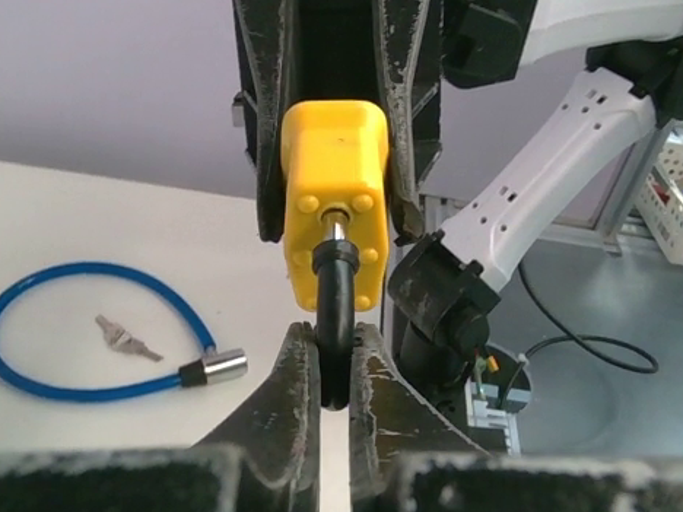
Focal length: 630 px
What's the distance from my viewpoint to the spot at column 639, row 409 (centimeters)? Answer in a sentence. The camera is separated from the spot at column 639, row 409 by 61.2 centimeters.
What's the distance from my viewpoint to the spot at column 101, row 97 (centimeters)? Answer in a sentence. The camera is separated from the spot at column 101, row 97 by 79.8 centimeters.
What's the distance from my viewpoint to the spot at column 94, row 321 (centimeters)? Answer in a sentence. The camera is separated from the spot at column 94, row 321 by 61.8 centimeters.
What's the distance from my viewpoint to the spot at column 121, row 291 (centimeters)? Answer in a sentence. The camera is separated from the spot at column 121, row 291 by 65.5 centimeters.
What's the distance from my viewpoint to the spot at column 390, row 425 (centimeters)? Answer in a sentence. The camera is separated from the spot at column 390, row 425 by 8.6 centimeters.
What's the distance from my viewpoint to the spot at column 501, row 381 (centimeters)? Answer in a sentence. The camera is separated from the spot at column 501, row 381 by 60.6 centimeters.
